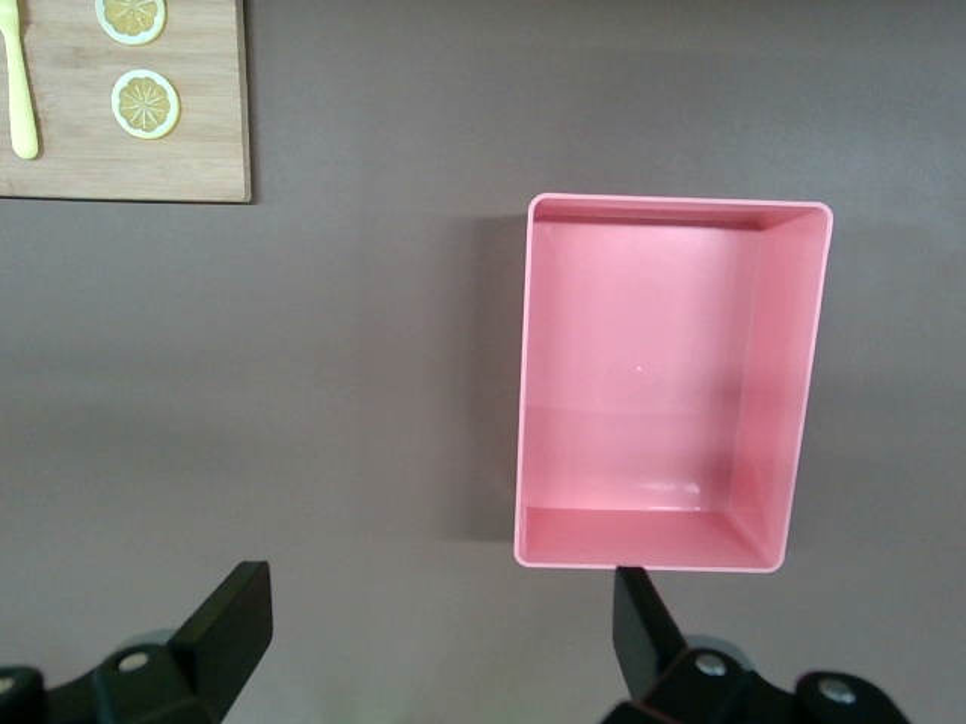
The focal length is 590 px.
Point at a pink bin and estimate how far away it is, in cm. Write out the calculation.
Pixel: (672, 308)
Edges: (522, 379), (806, 389)
Apparent size = √((806 − 522)² + (389 − 379)²) = 284 px
Actual size ≈ 25.2 cm
Depth = focal length × actual size ÷ apparent size = 590 × 25.2 ÷ 284 = 52.4 cm
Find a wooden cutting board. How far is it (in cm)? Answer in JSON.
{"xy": [88, 159], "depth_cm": 53.4}
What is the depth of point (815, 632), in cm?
64.0
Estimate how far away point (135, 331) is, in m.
0.578
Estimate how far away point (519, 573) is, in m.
0.628
